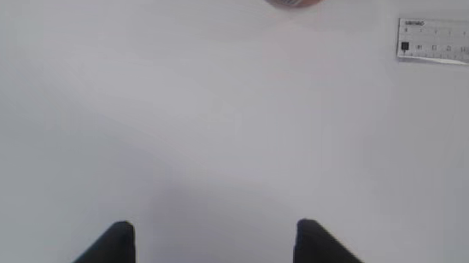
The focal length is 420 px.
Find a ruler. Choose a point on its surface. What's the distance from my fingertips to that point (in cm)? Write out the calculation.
Where the fingertips would meet: at (215, 251), depth: about 12.0 cm
Ruler: at (438, 41), depth: about 27.7 cm
Forward = object depth - fingertip depth = 27.7 - 12.0 = 15.7 cm
Right of the fingertips: about 14.8 cm
Down from the fingertips: about -9.7 cm
Straight-line distance = sqrt(forward^2 + right^2 + down^2) = sqrt(15.7^2 + 14.8^2 + (-9.7)^2) = 23.7 cm
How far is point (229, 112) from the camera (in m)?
0.259
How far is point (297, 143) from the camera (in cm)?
26.7
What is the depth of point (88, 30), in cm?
24.2
